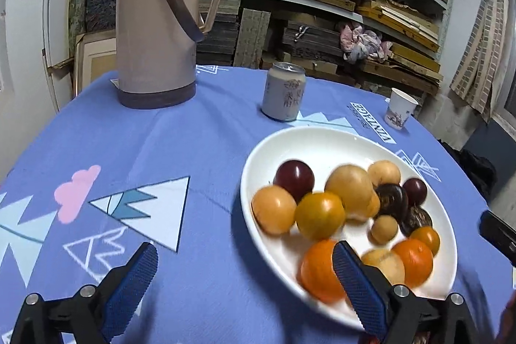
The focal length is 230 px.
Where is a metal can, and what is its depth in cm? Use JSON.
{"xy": [286, 78], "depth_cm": 31.5}
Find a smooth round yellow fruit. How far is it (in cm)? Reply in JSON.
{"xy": [319, 211], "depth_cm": 15.1}
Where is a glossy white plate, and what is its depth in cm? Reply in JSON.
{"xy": [325, 148], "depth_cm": 28.3}
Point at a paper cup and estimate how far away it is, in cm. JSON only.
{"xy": [401, 106], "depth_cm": 40.7}
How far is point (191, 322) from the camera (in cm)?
13.3
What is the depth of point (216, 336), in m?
0.128
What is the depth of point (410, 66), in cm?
104.1
